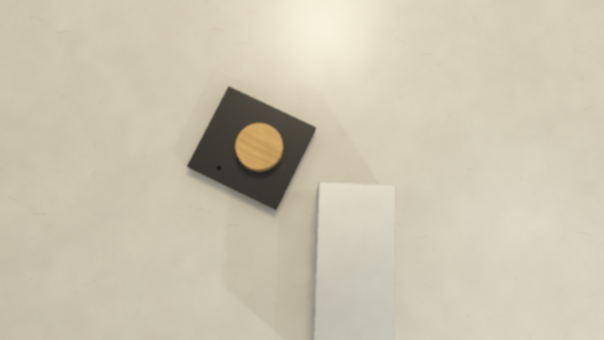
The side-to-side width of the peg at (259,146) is 1.9 in.
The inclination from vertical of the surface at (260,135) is 90°.
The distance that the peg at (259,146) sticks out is 0.5 in.
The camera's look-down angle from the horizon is 81°.
